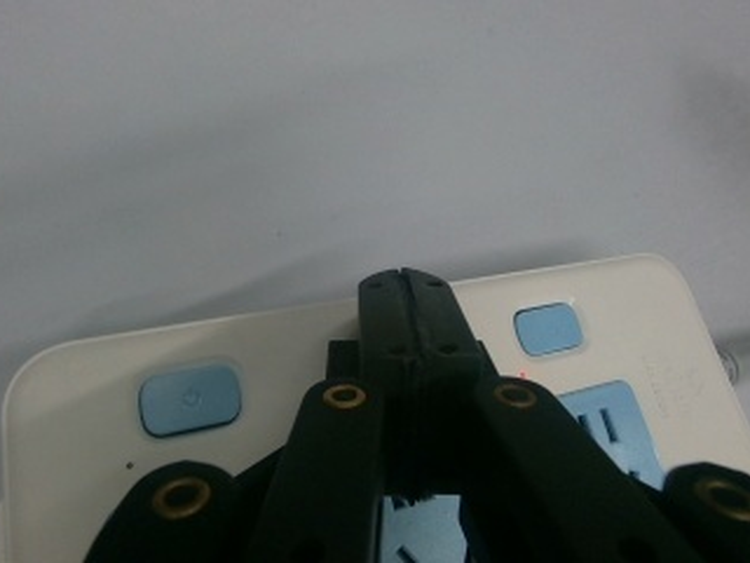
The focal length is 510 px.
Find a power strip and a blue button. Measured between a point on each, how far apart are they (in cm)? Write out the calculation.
Power strip: pixel (580, 324), depth ≈ 12.6 cm
Blue button: pixel (549, 334), depth ≈ 12.2 cm
Difference across the image ≈ 0.9 cm
Depth difference = 12.6 - 12.2 = 0.4 cm
Distance = √(difference across the image² + depth difference²) = √(0.9² + 0.4²) = 1.0 cm
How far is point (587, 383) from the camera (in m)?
0.121
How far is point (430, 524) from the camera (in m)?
0.082
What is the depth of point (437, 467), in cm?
8.0
